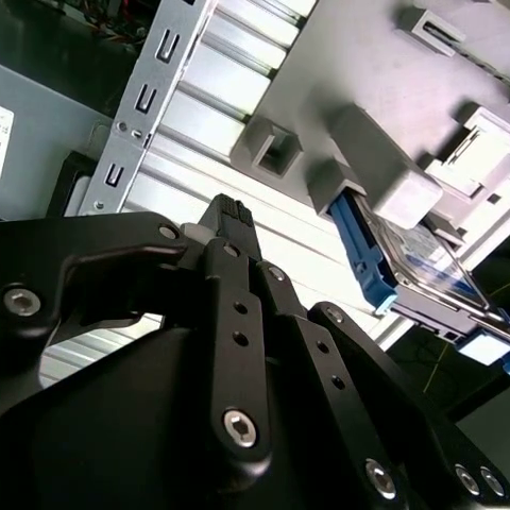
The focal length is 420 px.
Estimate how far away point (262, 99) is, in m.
0.33
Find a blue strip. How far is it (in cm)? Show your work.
Pixel: (364, 257)
Endpoints: (349, 259), (379, 247)
Size in pixels = √((379 − 349)² + (259 − 247)²) = 32 px
Actual size ≈ 2.2 cm
Distance = focal length × actual size ÷ size in pixels = 420 × 2.2 ÷ 32 = 28.9 cm
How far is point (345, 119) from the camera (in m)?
0.33
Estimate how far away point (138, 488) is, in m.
0.06
